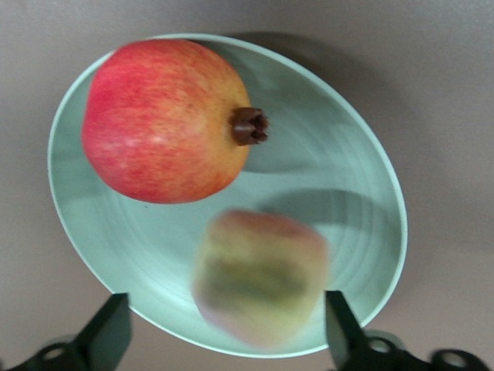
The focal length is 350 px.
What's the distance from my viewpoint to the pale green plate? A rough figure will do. 20 cm
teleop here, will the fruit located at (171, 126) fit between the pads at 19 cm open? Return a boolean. true
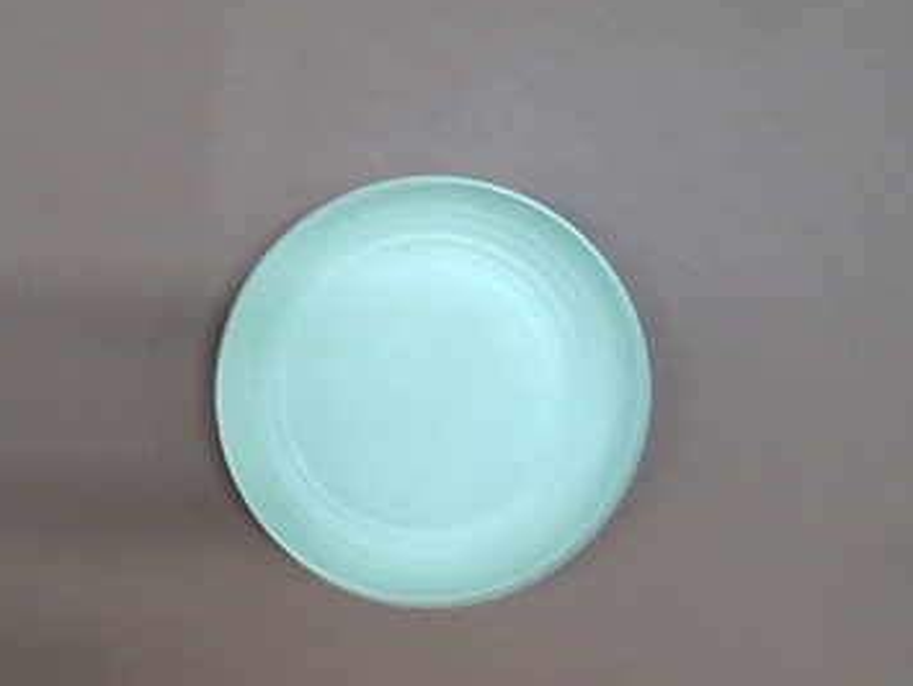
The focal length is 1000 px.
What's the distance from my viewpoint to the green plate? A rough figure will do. 53 cm
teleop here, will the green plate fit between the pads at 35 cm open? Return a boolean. true
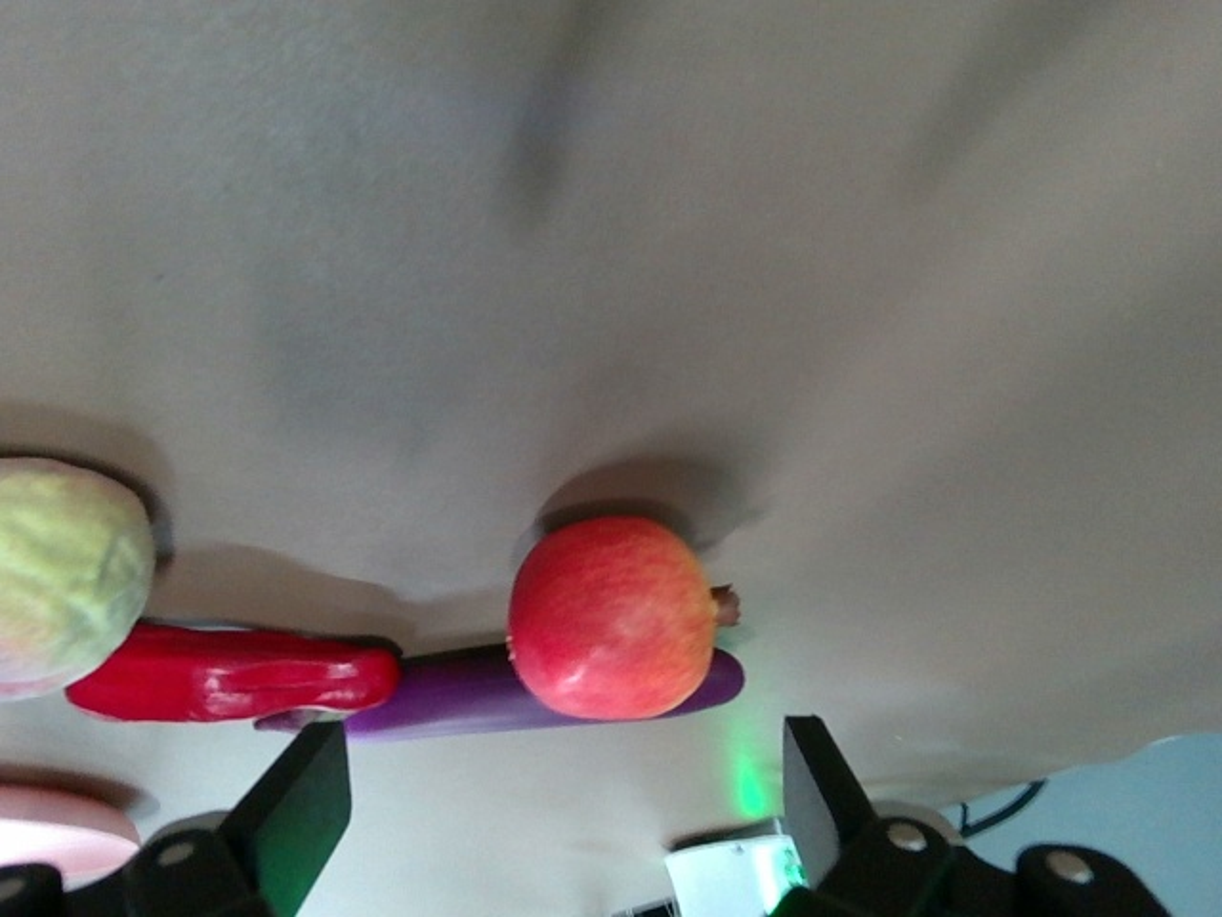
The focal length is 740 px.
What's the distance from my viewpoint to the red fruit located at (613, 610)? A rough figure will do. 25 cm
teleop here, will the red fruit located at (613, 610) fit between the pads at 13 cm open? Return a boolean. true
